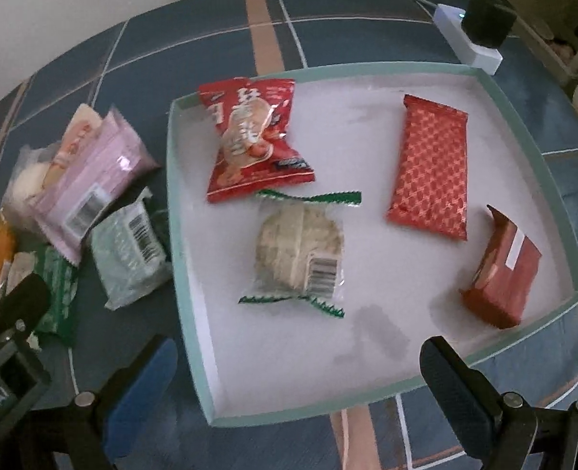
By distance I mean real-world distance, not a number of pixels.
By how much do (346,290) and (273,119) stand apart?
133 millimetres

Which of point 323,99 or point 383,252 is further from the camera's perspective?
point 323,99

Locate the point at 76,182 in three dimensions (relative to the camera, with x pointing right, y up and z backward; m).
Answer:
(-0.166, 0.043, -0.183)

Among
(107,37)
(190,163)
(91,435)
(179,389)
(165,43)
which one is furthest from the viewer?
(107,37)

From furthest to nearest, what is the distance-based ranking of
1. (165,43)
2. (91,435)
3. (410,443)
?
(165,43) → (410,443) → (91,435)

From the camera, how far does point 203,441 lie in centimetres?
16.9

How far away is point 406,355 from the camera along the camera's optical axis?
0.174 m

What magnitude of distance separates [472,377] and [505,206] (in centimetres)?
19.0

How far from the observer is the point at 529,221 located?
18.8cm

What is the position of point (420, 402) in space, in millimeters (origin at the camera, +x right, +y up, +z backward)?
(90, -114, -164)

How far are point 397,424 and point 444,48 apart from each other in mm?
382

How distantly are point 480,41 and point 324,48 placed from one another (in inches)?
7.01

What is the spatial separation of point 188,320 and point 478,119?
0.299m

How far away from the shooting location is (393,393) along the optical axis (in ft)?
0.518

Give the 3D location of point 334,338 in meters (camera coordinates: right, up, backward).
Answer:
(0.030, -0.068, -0.184)

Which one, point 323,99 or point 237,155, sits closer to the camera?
point 237,155

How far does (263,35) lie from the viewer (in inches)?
11.16

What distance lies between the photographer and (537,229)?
184mm

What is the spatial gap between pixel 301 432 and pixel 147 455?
13.1cm

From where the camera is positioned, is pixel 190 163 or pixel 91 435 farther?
pixel 190 163

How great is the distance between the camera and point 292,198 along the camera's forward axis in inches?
7.90

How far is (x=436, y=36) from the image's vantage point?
266mm

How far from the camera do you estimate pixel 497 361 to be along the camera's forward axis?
163 mm
